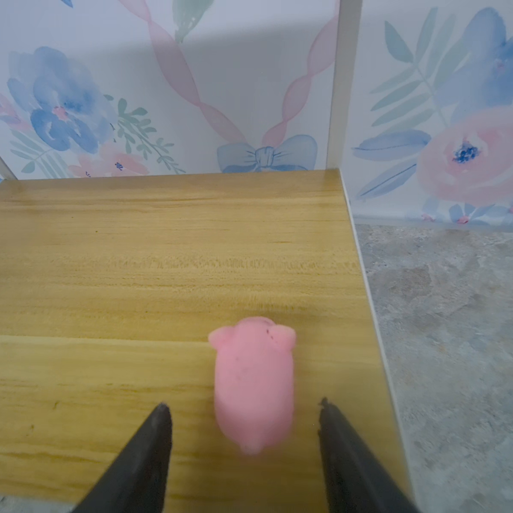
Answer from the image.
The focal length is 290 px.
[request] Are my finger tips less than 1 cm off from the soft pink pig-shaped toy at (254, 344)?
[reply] nope
